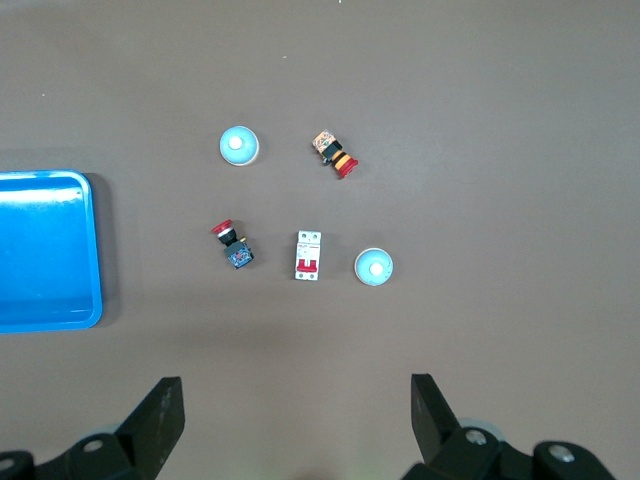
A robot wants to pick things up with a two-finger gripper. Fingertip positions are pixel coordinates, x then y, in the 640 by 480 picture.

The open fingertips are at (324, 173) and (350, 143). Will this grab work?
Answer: Yes

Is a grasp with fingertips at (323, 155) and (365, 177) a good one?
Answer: No

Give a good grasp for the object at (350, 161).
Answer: [[322, 166], [345, 143]]

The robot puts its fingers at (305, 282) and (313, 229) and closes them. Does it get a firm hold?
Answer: Yes

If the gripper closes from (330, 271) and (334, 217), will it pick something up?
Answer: No

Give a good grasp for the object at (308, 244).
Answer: [[291, 253], [325, 255]]

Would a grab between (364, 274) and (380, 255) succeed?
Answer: No

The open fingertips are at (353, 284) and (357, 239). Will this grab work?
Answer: No

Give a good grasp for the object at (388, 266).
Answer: [[355, 281], [390, 248]]

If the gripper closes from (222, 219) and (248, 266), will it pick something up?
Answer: Yes

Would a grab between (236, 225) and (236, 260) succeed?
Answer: No

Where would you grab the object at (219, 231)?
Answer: [[221, 251], [251, 234]]

